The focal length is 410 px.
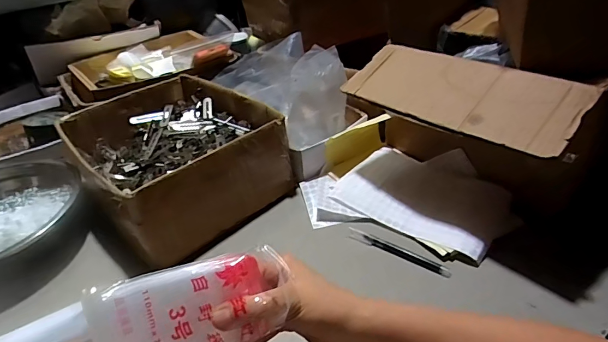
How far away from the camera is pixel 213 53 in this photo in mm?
801

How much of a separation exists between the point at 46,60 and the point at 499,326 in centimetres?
94.1

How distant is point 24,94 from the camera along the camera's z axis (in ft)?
2.923

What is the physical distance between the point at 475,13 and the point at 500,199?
0.307m

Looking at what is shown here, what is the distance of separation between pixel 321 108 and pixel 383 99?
0.128m

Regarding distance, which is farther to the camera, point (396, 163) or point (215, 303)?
point (396, 163)

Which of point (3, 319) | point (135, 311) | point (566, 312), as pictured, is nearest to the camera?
point (135, 311)

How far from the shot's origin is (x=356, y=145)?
2.243 feet

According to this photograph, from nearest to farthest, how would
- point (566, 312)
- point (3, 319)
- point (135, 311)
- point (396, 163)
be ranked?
point (135, 311), point (566, 312), point (3, 319), point (396, 163)

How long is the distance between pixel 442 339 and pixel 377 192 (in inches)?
11.04

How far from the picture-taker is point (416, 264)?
503mm

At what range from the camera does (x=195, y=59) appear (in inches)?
31.64

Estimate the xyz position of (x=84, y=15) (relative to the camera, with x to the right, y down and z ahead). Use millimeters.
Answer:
(-470, -334, 877)

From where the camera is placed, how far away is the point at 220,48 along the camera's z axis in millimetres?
806

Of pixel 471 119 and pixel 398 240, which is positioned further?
pixel 398 240

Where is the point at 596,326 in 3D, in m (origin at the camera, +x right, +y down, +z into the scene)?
(0.302, 0.160, 0.421)

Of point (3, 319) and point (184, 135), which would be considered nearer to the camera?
point (3, 319)

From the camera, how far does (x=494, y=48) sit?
530 mm

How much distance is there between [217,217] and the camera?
553 mm

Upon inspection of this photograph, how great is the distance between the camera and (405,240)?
530 mm

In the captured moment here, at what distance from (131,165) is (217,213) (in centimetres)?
22.0

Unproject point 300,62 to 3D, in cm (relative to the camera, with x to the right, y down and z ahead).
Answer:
(-0.5, -17.3, 65.0)

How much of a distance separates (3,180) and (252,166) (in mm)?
379
